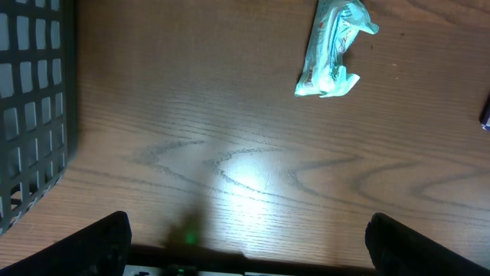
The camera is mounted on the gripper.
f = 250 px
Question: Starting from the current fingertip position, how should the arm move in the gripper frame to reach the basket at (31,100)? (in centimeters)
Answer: 19.7 cm to the left, 0.5 cm up and 14.6 cm forward

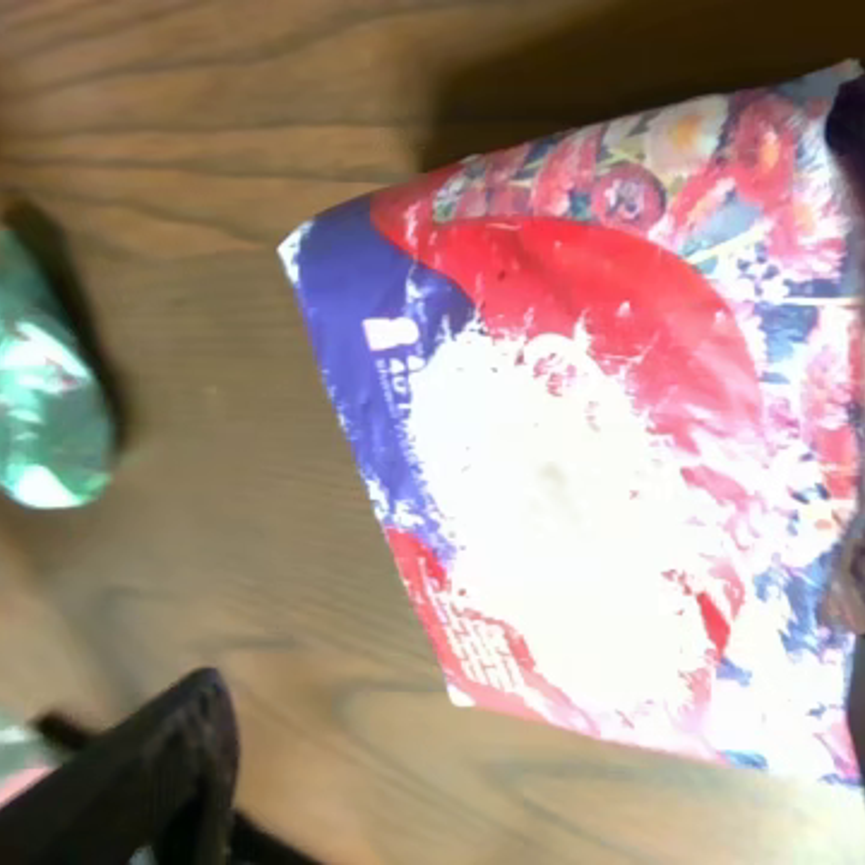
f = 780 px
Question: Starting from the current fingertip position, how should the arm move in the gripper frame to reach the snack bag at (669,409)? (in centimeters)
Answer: 2.4 cm to the right, 2.2 cm up and 4.5 cm forward

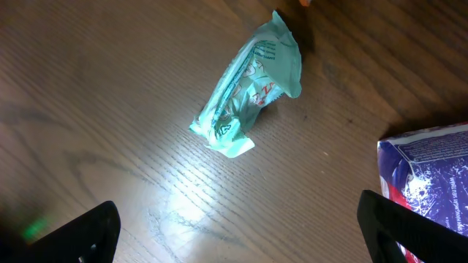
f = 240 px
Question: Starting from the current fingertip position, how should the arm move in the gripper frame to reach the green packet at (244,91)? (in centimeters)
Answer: 0.9 cm to the right, 2.2 cm up and 10.8 cm forward

